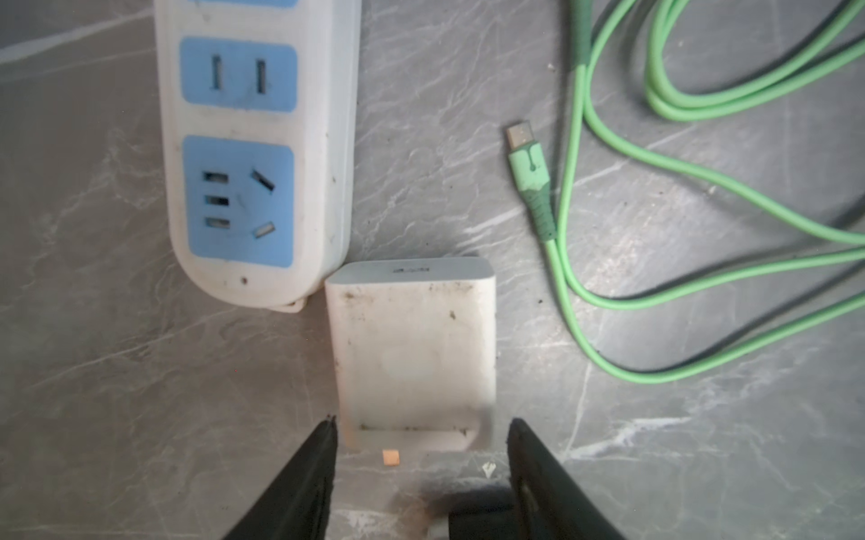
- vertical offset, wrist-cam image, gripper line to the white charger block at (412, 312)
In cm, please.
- 3.5 centimeters up
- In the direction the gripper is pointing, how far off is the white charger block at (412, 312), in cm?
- 1.3 centimeters
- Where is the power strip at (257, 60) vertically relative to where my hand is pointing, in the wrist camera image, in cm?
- 9.7 centimeters up
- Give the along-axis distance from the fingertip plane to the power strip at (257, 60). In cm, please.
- 3.5 centimeters
